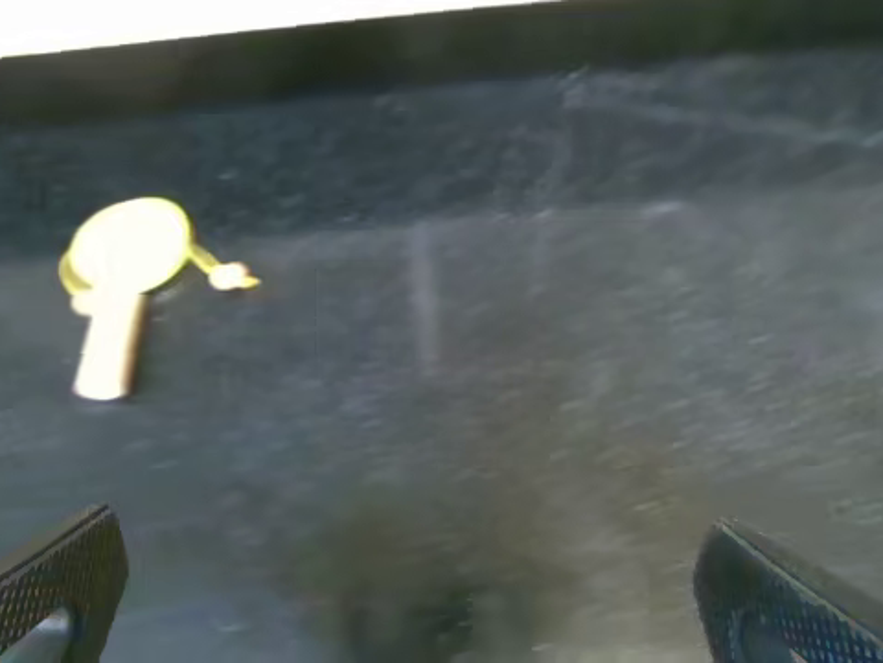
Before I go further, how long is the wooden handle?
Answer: 4.6 centimetres
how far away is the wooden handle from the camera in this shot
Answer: 26.1 centimetres
